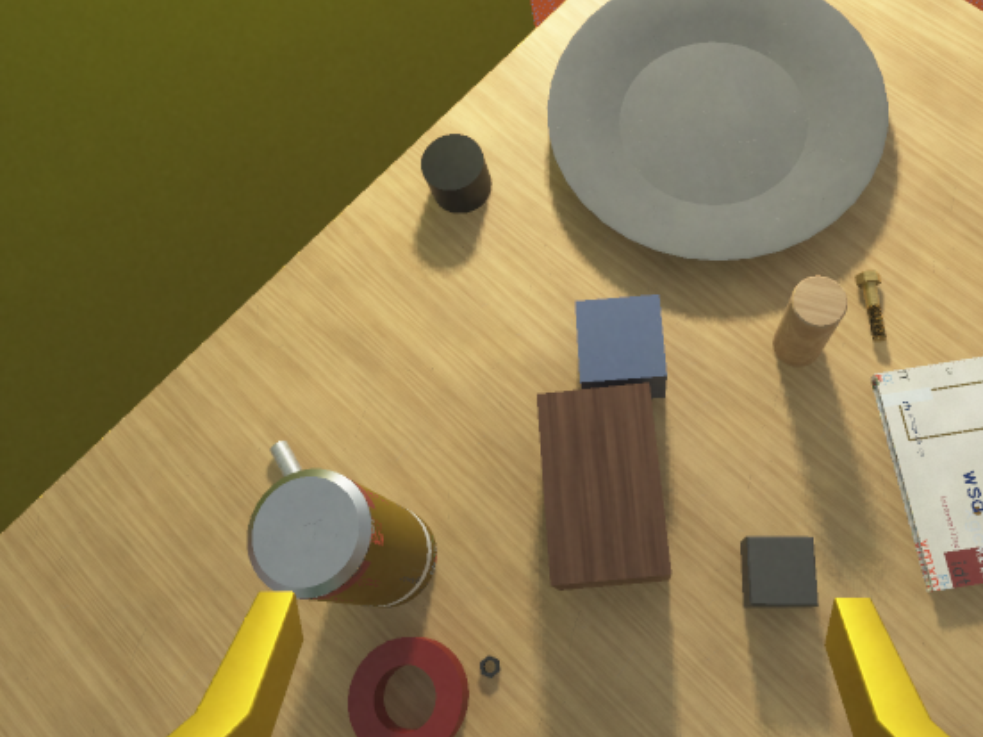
**Question:** what's the forward distance to the roll of tape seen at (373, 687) from the fingertips along the approach axis
Answer in meters. A rough figure will do. Digits only.
**Answer:** 0.20

**Question:** Should the end effector go left or right so it's aligned with the cube seen at (621, 343)?
**Answer:** right

**Question:** Which direction along each gripper axis, and how far, to get the fingertips on the nut in meters? A rough figure will do.
**Answer:** 0.05 left, 0.27 down, 0.22 forward

**Question:** find the forward offset of the cylinder seen at (809, 320) from the fingertips along the approach axis
Answer in meters. A rough figure will do. Digits only.
**Answer:** 0.29

**Question:** In the approach direction, what's the distance between the fingertips and the can seen at (339, 543) in meters? A rough figure will do. Digits only.
**Answer:** 0.17

